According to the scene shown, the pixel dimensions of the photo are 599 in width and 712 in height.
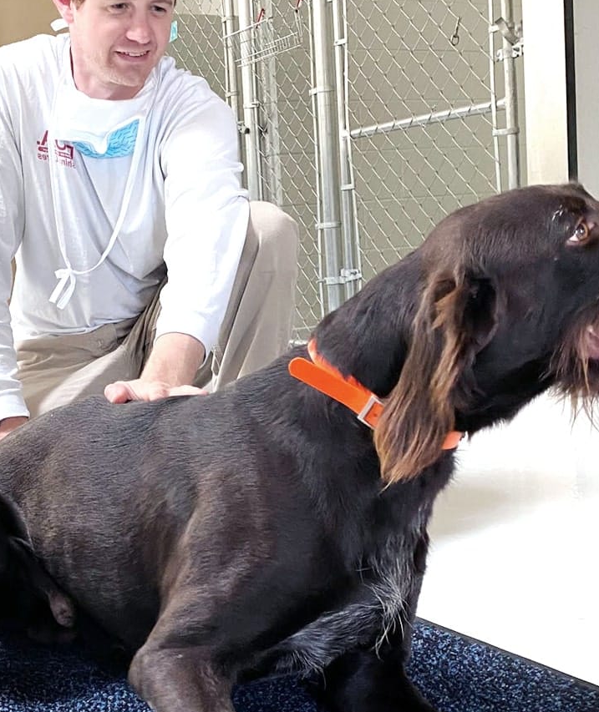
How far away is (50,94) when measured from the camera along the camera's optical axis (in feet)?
8.55

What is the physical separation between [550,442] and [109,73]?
7.13ft

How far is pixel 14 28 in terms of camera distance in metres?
3.49

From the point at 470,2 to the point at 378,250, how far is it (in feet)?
4.21

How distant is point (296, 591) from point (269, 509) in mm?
116

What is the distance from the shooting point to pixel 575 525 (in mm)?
2647

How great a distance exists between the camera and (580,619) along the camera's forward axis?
2.00 meters

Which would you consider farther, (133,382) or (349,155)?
(349,155)

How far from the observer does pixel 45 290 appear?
8.96 ft

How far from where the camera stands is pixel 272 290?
267cm

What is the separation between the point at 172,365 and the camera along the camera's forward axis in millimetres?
2201

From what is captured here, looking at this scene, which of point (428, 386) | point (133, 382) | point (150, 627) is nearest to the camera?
point (428, 386)

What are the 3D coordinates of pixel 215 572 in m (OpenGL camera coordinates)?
(-0.12, -0.30, -1.42)

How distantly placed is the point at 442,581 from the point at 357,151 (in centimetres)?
297

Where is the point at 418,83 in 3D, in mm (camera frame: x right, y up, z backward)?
(568, 1308, -4977)

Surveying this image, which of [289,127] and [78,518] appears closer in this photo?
[78,518]

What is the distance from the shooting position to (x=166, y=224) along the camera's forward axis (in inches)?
103

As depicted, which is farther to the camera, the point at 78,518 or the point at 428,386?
the point at 78,518

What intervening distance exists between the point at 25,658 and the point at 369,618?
2.68ft

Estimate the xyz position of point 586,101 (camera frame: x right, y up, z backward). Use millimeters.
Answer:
(1268, 1124, -4575)

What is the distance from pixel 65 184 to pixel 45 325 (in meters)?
0.39

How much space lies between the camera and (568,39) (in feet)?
14.7

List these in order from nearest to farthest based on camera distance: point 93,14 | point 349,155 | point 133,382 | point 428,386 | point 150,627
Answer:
point 428,386, point 150,627, point 133,382, point 93,14, point 349,155
